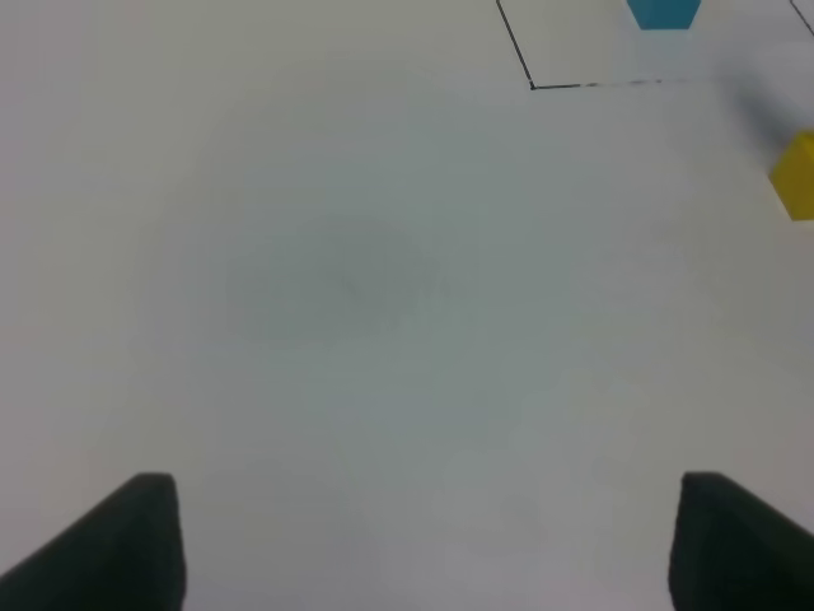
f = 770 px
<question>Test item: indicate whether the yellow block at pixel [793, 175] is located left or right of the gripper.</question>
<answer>right</answer>
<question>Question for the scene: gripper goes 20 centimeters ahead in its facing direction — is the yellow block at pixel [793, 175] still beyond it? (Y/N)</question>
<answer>Y.</answer>
